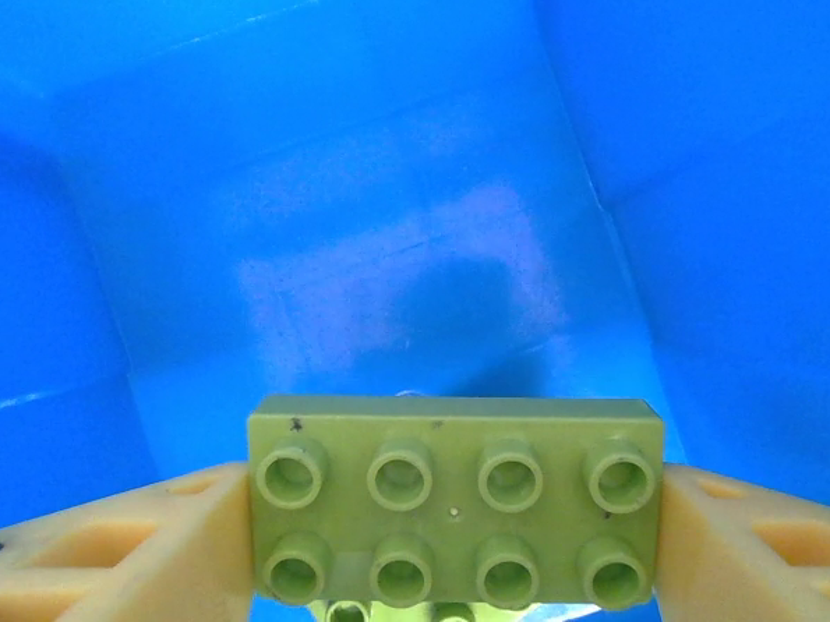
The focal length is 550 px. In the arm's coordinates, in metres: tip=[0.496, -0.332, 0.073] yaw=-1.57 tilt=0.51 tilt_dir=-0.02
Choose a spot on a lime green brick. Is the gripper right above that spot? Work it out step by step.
Lime green brick: pixel (401, 502)
Going straight down, the gripper lands at: (453, 493)
Offset right in the picture: about -0.008 m
Offset up in the picture: about 0.003 m
Picture right, in the arm's axes = (cos(yaw), sin(yaw)) = (cos(-1.57), sin(-1.57)) = (0.001, -1.000)
Picture up, in the arm's axes = (-sin(yaw), cos(yaw)) = (1.000, 0.001)
Move = offset right * picture right + offset up * picture up = -0.008 * (0.001, -1.000) + 0.003 * (1.000, 0.001) = (0.003, 0.008) m
Goal = tip + move = (0.496, -0.332) + (0.003, 0.008) = (0.499, -0.324) m
Distance to move = sqrt(0.003^2 + 0.008^2) = 0.009 m
Lined up (within 0.02 m)? 0.009 < 0.02, so yes
